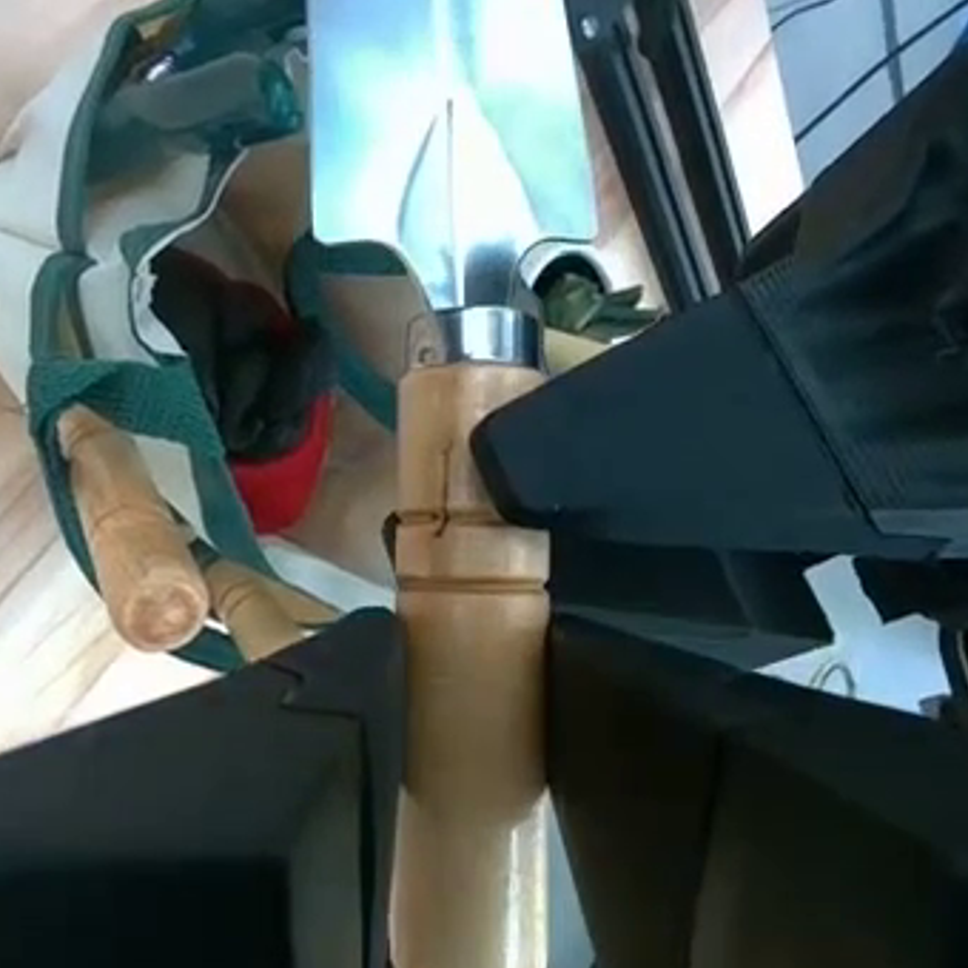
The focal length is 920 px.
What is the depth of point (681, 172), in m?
0.565
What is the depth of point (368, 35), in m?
0.105
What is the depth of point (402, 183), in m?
0.103
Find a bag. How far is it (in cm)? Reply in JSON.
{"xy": [140, 189], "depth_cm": 17.7}
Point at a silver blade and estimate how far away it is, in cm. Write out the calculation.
Pixel: (445, 95)
Endpoints: (311, 146), (584, 141)
Size in pixels = sqrt((584 - 311)^2 + (146 - 141)^2) = 273 px
True size ≈ 3.2 cm
Depth = focal length * true size / size in pixels = 920 * 3.2 / 273 = 10.8 cm
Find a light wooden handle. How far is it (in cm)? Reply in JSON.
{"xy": [254, 619], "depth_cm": 23.3}
